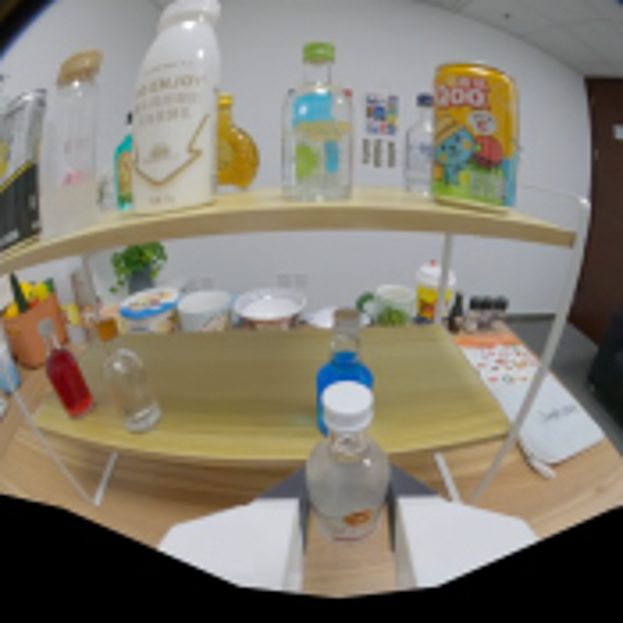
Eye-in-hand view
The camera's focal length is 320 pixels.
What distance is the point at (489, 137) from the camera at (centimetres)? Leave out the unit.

13

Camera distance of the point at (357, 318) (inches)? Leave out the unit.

8

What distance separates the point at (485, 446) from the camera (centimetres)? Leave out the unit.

37

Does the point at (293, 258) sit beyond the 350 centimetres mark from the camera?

No.

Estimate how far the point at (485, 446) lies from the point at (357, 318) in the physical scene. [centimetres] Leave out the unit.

35

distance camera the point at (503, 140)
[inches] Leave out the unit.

5

